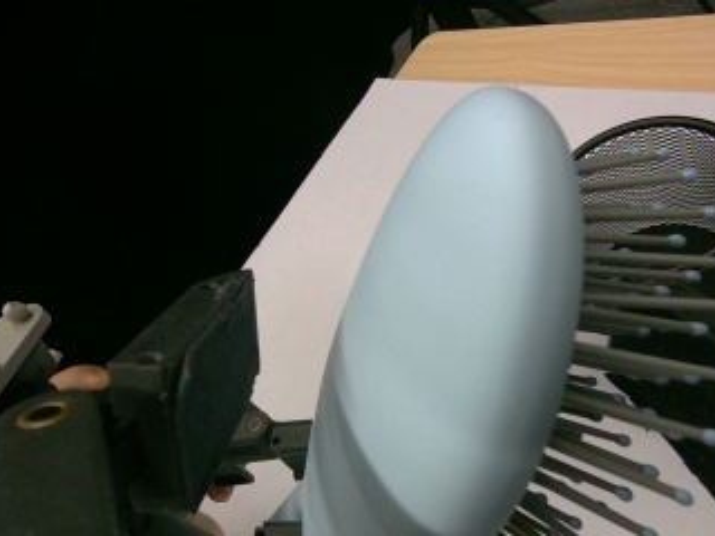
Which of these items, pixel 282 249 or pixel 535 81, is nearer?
pixel 535 81

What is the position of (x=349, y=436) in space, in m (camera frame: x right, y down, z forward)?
(-0.001, 0.029, 0.084)

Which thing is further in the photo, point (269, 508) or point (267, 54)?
point (267, 54)

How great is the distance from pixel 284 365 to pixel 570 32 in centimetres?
41.7

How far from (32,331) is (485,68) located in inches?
19.24

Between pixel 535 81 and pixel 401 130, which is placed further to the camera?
pixel 401 130

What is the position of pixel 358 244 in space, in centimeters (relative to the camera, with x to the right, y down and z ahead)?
(0.2, -2.2, 45.6)

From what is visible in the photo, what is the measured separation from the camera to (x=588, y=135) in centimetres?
36.1

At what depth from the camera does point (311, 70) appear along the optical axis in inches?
48.98

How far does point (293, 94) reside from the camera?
120.6 centimetres

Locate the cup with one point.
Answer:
(687,161)

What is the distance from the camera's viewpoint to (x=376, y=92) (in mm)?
564

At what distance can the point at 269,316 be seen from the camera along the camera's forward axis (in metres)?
0.481

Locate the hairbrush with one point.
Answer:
[465, 336]

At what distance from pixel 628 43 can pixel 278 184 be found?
927 millimetres

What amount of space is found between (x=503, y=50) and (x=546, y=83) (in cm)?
8.7

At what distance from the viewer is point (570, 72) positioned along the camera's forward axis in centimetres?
43.1

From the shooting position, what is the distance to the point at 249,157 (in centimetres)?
113.7

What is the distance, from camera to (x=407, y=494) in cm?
7.4
